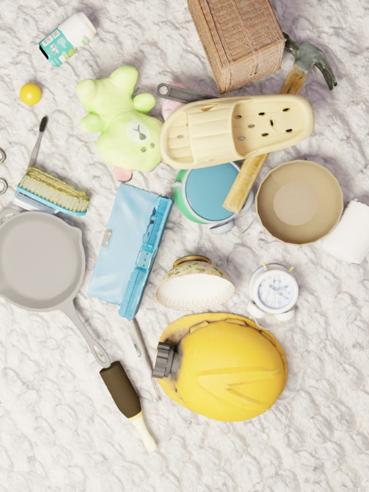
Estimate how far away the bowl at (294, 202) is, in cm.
113.0
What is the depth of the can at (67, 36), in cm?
113.2
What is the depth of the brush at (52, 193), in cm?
116.6
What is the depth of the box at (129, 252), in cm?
114.9
